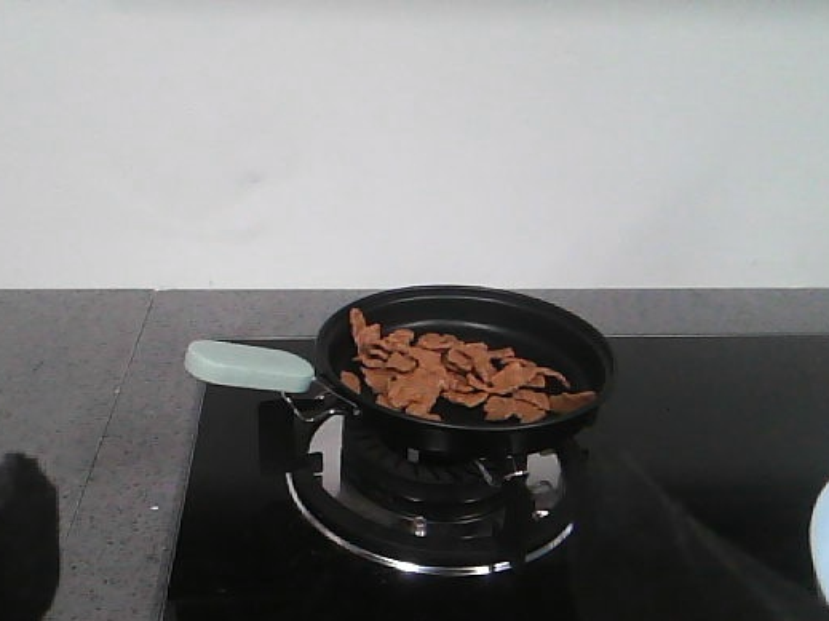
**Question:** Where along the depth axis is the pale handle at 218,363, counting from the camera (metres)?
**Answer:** Approx. 0.359 m

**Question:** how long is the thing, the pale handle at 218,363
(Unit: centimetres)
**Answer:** Approx. 6.2 cm

